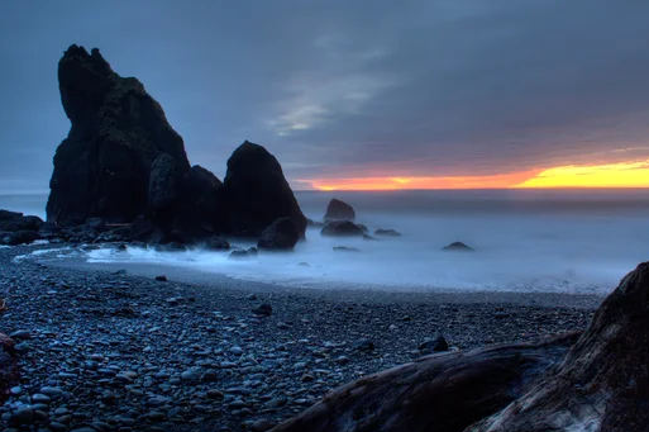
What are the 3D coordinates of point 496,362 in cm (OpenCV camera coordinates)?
(119, 102, 313)

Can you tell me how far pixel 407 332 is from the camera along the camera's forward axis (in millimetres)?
8677

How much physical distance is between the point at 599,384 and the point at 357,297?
38.2ft

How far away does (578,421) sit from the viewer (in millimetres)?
1826

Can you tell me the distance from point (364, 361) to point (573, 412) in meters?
5.03

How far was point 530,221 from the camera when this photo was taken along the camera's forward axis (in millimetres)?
56394

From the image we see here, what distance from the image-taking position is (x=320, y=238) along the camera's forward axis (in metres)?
40.3

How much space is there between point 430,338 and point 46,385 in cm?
573

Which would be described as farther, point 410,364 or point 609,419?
point 410,364

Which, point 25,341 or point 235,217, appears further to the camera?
point 235,217

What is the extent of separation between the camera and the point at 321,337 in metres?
8.06

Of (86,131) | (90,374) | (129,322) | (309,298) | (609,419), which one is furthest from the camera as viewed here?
(86,131)

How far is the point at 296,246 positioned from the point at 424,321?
22624 mm

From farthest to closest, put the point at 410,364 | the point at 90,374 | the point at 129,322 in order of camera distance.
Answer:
the point at 129,322 > the point at 90,374 > the point at 410,364

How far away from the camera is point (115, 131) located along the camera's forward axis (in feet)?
144

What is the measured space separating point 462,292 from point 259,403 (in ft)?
39.3

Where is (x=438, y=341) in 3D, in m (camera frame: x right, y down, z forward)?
(1.80, 1.98, 7.15)

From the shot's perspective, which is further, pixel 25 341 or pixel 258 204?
pixel 258 204

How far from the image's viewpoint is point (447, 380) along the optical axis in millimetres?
3128

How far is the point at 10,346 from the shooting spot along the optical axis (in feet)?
18.1

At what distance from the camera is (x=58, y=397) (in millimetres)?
4696

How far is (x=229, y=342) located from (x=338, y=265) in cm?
1755

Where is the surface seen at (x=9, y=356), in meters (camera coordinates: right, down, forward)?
(-3.72, 1.66, 5.25)
